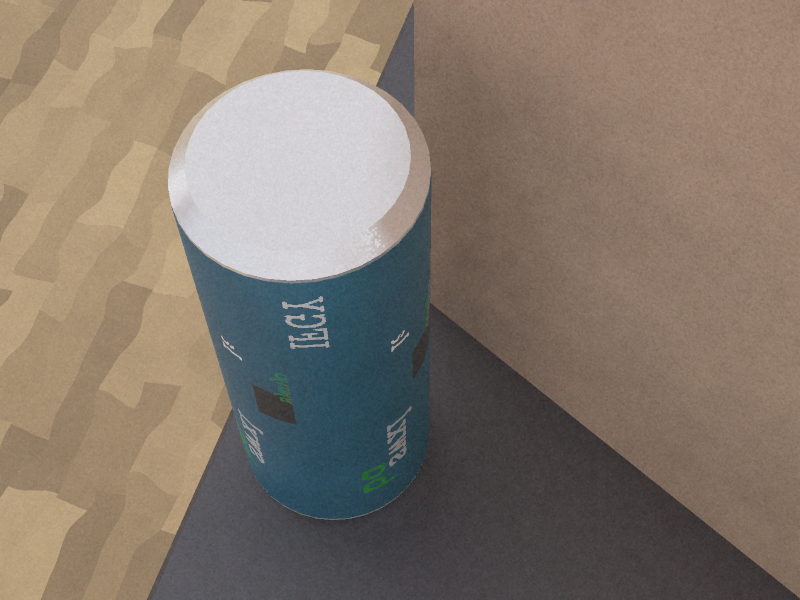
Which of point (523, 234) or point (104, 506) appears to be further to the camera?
point (104, 506)

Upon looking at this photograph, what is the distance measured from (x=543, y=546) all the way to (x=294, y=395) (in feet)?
0.336

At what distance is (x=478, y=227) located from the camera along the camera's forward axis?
32.4 centimetres

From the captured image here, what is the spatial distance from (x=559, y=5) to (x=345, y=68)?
3.434ft

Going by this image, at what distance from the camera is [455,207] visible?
0.327 meters

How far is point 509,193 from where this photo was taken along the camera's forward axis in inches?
11.85

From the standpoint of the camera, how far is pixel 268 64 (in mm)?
1270

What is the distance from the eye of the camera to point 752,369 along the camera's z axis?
274 millimetres

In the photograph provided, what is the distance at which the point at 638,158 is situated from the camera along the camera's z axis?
0.253 m

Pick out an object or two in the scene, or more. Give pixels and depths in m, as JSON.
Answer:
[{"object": "can", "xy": [314, 281], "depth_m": 0.233}]

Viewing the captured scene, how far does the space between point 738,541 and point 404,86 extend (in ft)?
0.627

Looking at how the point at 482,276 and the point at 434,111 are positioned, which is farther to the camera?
the point at 482,276

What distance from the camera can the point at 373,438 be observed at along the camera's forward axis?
301mm

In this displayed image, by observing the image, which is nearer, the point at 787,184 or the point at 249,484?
the point at 787,184

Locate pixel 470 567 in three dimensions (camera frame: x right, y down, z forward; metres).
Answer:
(0.019, 0.074, 0.337)

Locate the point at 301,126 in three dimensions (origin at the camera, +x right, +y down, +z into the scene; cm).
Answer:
(-2.0, -3.5, 24.6)

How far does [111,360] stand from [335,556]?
0.791m

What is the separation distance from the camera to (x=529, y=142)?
0.279 meters
